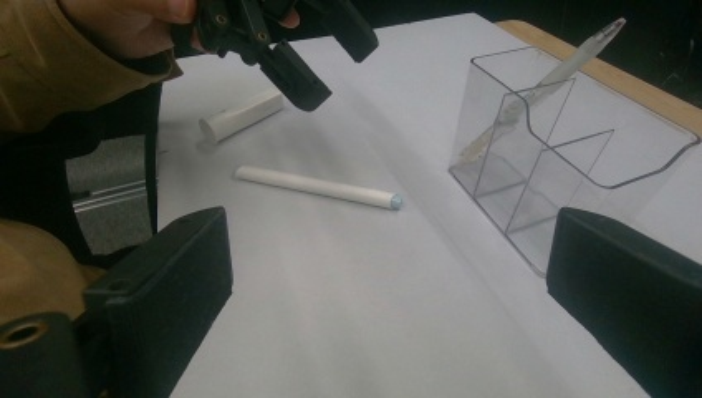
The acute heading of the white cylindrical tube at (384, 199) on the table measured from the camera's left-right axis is 16 deg.
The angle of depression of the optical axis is 45 deg.
